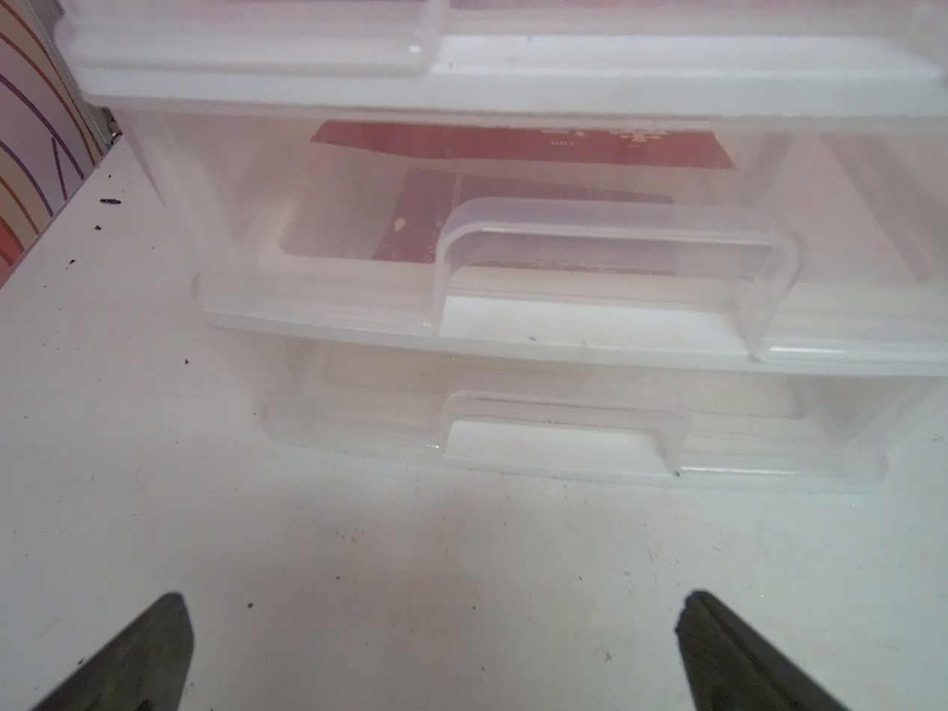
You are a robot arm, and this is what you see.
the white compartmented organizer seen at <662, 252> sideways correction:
Right 0.057 m.
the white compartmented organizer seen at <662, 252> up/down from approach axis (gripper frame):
Up 0.050 m.
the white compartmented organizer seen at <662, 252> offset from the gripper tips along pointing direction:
0.059 m.
